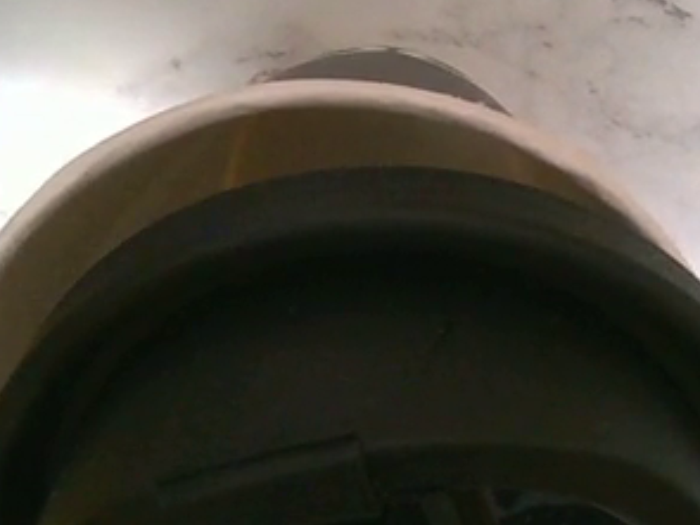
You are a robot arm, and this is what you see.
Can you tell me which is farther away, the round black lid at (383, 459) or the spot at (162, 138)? the spot at (162, 138)
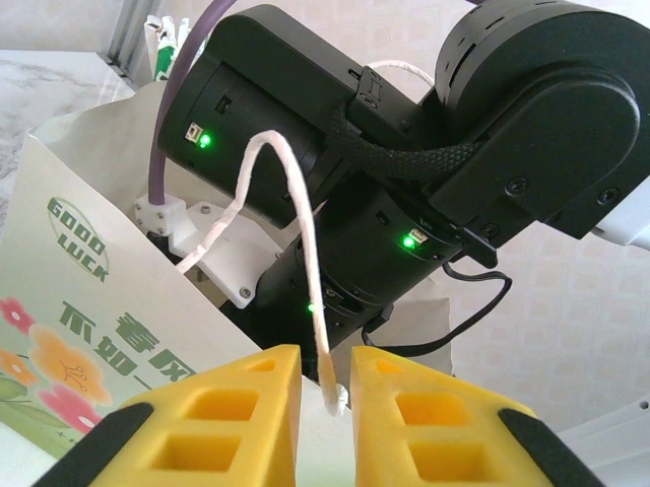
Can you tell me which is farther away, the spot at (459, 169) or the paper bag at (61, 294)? the paper bag at (61, 294)
